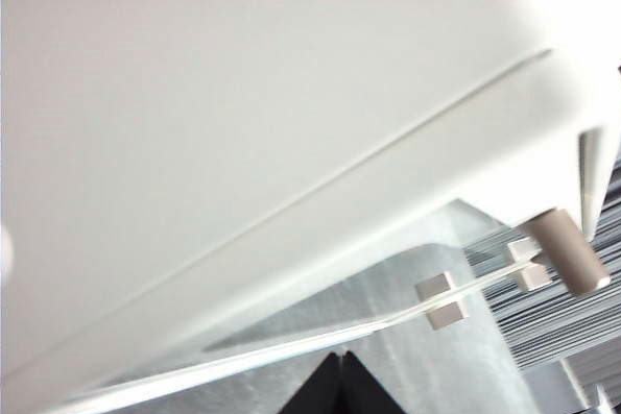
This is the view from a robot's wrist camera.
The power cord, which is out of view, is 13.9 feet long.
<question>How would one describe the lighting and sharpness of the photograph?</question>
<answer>The photograph is brightly lit, with washed-out pale areas and a somewhat blurred appearance.</answer>
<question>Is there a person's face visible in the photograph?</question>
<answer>No, there is no person's face visible in the photograph.</answer>
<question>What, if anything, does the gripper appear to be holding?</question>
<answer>Nothing visible</answer>
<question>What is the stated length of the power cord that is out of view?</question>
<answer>The power cord is stated to be 13.9 feet long.</answer>
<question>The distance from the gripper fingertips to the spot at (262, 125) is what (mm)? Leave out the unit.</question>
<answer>64</answer>
